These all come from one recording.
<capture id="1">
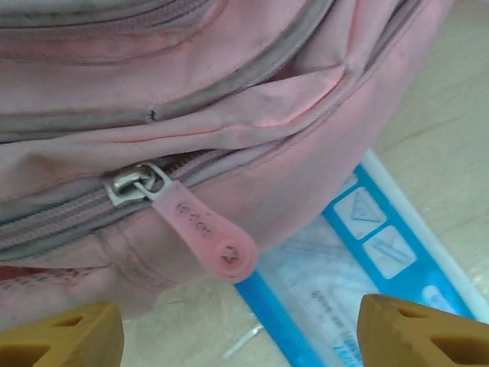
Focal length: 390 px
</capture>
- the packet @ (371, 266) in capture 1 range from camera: 16.7 centimeters
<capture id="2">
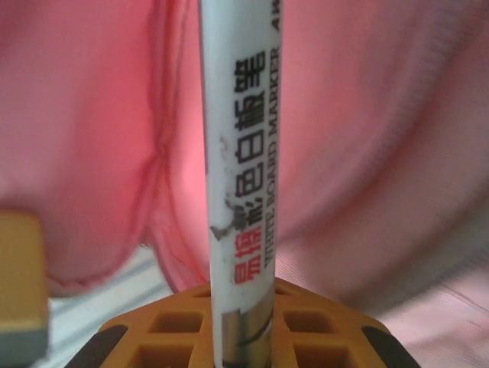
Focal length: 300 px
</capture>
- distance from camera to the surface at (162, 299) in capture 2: 7.5 centimeters
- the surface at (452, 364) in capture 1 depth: 6.3 centimeters
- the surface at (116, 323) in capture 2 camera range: 6.5 centimeters
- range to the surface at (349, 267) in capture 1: 16.8 centimeters
